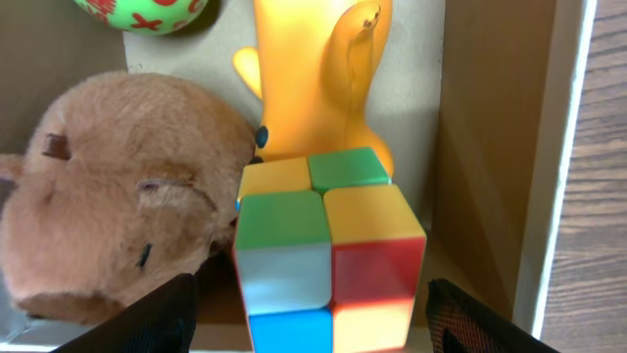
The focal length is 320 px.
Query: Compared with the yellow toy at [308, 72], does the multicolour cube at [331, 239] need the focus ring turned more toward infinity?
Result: no
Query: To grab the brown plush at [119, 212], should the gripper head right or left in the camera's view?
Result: left
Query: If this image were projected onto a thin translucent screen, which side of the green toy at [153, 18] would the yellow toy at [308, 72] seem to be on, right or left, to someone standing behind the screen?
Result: left
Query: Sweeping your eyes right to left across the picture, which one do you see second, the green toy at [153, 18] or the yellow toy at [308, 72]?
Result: the green toy
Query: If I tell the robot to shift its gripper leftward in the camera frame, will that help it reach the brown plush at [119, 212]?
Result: yes
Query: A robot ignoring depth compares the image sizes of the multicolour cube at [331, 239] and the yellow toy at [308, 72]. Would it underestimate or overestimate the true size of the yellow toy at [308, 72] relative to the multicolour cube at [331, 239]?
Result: underestimate
